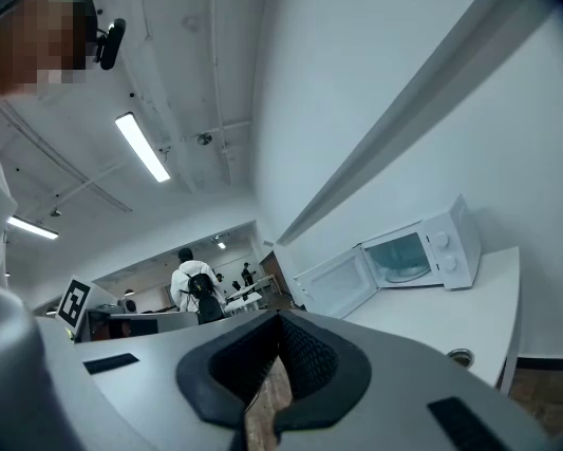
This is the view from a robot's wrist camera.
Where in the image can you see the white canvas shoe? This photo doesn't show any white canvas shoe.
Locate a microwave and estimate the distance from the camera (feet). (417, 252), 2.2 ft
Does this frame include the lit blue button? no
